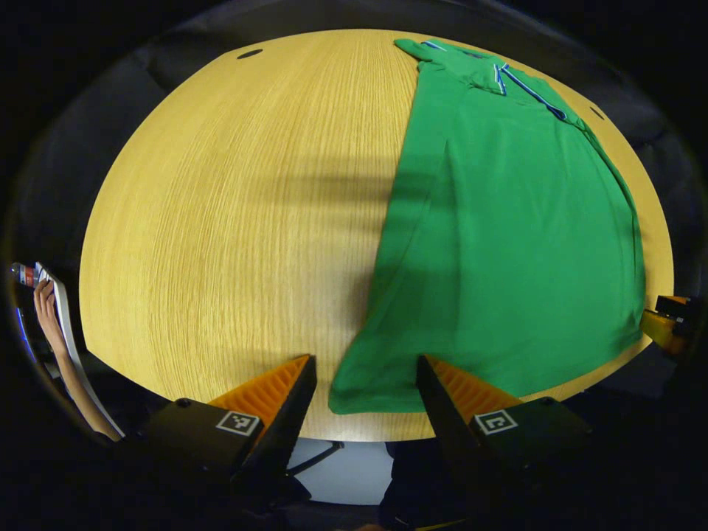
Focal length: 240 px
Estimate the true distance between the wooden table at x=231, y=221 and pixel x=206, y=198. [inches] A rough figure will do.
About 2 inches
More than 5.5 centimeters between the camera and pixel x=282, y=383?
Yes
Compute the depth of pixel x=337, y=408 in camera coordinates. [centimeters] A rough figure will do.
About 14 centimeters
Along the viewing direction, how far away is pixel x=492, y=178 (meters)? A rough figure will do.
About 0.17 meters
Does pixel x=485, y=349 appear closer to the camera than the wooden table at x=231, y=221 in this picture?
Yes
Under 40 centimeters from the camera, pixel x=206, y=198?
Yes
